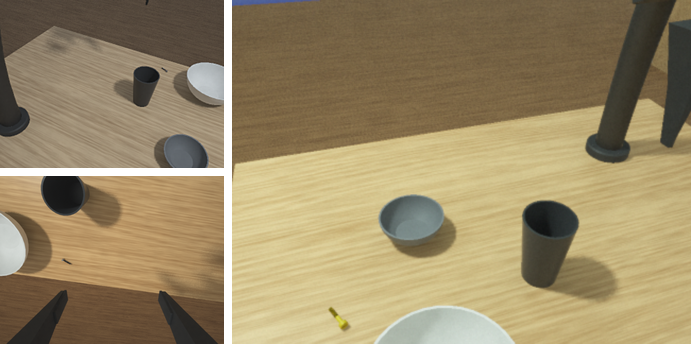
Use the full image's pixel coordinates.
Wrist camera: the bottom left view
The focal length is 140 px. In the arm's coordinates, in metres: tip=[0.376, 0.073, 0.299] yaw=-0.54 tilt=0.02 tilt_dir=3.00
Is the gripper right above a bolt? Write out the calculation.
Bolt: at (65, 261)
Going straight down, the gripper lands at: (114, 230)
Gap right in the picture ≈ -0.141 m
Gap up in the picture ≈ -0.090 m
Picture right, in the arm's axes = (cos(yaw), sin(yaw)) = (cos(-0.54), sin(-0.54)) = (0.858, -0.514)
Picture up, in the arm's axes = (-sin(yaw), cos(yaw)) = (0.514, 0.858)
Move = gap right × picture right + gap up × picture up = -0.141 × (0.858, -0.514) + (-0.090) × (0.514, 0.858) = (-0.167, -0.005) m
Goal = tip + move = (0.376, 0.073) + (-0.167, -0.005) = (0.209, 0.068) m
Distance to move = √((-0.167)² + (-0.005)²) = 0.167 m
Lined up (within 0.02 m)? 0.167 ≥ 0.02, so no
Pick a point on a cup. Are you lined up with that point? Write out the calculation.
Cup: at (64, 194)
Going straight down, the gripper lands at: (114, 230)
Gap right in the picture ≈ -0.112 m
Gap up in the picture ≈ 0.086 m
Picture right, in the arm's axes = (cos(yaw), sin(yaw)) = (cos(-0.54), sin(-0.54)) = (0.858, -0.514)
Picture up, in the arm's axes = (-sin(yaw), cos(yaw)) = (0.514, 0.858)
Move = gap right × picture right + gap up × picture up = -0.112 × (0.858, -0.514) + 0.086 × (0.514, 0.858) = (-0.052, 0.131) m
Goal = tip + move = (0.376, 0.073) + (-0.052, 0.131) = (0.324, 0.204) m
Distance to move = √((-0.052)² + 0.131²) = 0.141 m
Lined up (within 0.02 m)? 0.141 ≥ 0.02, so no
